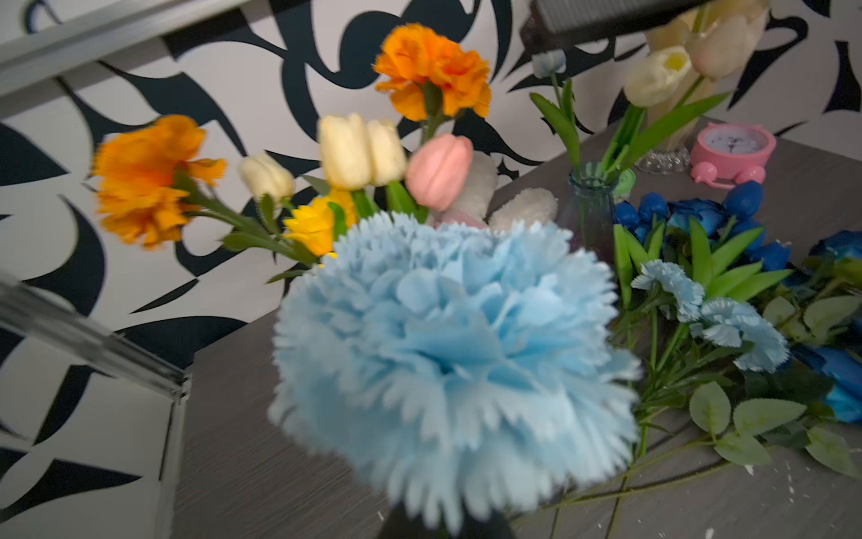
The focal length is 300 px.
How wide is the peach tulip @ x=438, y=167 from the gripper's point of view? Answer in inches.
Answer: 1.4 inches
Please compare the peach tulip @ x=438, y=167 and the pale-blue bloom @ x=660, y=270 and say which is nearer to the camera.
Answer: The peach tulip
